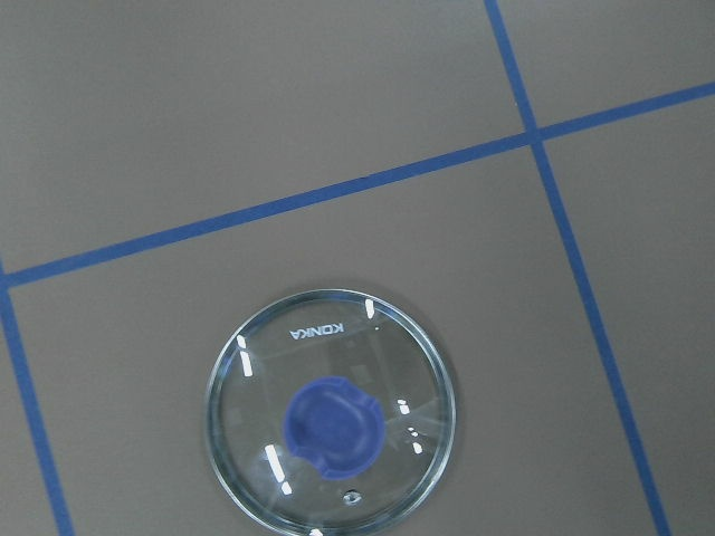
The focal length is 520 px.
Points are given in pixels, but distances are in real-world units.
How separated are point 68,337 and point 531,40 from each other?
0.409m

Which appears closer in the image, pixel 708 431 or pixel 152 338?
pixel 152 338

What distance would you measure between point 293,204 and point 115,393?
0.183 meters

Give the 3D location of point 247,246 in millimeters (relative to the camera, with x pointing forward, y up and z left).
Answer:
(377, 17, 80)

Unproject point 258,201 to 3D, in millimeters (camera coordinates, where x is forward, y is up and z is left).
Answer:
(380, 50, 72)

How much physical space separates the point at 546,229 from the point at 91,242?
0.335 m

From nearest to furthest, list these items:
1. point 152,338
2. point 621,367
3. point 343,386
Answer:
1. point 343,386
2. point 152,338
3. point 621,367

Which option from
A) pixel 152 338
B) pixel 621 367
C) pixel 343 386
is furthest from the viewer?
pixel 621 367

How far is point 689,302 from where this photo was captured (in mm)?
399

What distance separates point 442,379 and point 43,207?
31.2 cm

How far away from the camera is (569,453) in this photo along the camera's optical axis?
1.258ft

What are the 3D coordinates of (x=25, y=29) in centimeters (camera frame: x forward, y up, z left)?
(37.5, 17.5, 24.2)

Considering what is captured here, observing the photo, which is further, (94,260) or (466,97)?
(466,97)

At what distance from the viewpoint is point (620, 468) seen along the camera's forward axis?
0.385 meters

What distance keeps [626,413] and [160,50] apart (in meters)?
0.439

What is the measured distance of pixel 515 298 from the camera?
1.276ft

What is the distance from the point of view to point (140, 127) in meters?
0.377

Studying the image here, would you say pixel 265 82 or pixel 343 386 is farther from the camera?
pixel 265 82

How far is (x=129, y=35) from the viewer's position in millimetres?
380

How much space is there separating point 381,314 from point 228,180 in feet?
0.488

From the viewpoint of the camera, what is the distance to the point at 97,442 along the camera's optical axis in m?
0.360

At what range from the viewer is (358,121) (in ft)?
1.278

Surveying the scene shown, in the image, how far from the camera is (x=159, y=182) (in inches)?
14.77
